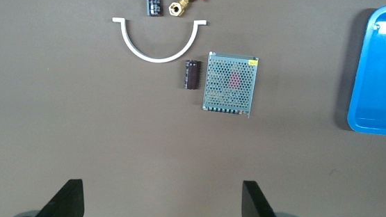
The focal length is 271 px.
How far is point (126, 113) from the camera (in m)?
0.630
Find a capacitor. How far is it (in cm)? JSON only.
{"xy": [193, 74], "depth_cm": 57.8}
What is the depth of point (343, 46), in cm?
57.2
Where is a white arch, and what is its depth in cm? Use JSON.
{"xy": [157, 60], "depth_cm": 57.8}
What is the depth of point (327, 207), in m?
0.651
